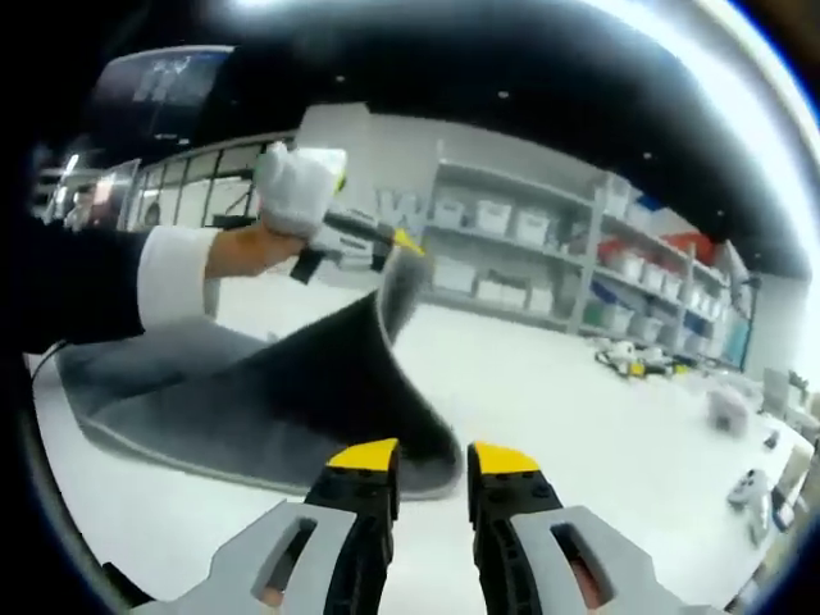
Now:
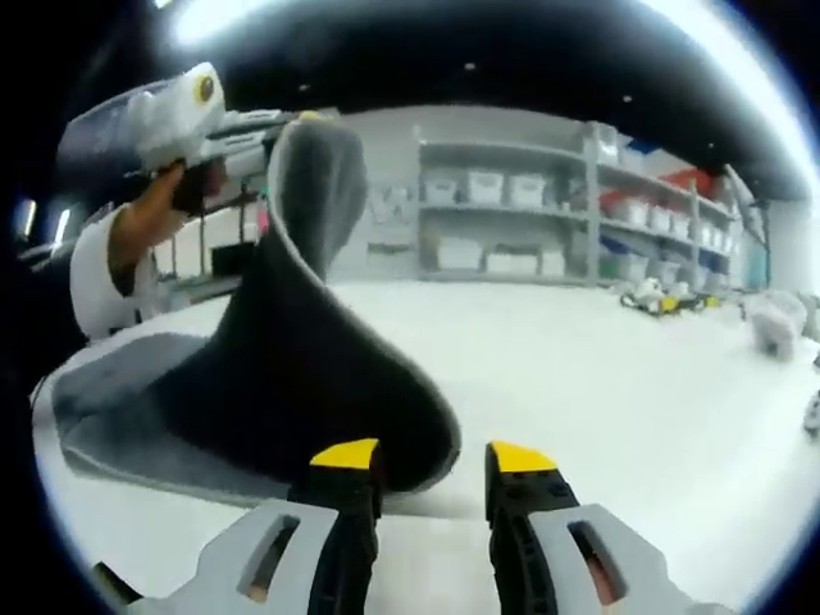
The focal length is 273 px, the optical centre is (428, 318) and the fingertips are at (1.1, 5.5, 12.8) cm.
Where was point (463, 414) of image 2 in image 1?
[458, 433]
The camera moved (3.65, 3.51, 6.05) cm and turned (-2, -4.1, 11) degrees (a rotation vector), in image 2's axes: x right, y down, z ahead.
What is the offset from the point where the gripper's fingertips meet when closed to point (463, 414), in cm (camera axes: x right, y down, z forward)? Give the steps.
Match in image 1: (458, 433)
Lens distortion: too large to triangulate
Estimated depth ≈ 20.4 cm
Right of the camera ≈ 2.8 cm
Down from the camera ≈ 7.5 cm
Offset = (right, down, depth) - fingertips = (2.8, 7.5, 20.4) - (1.1, 5.5, 12.8) = (1.7, 2.0, 7.6) cm
Between the fingers? no
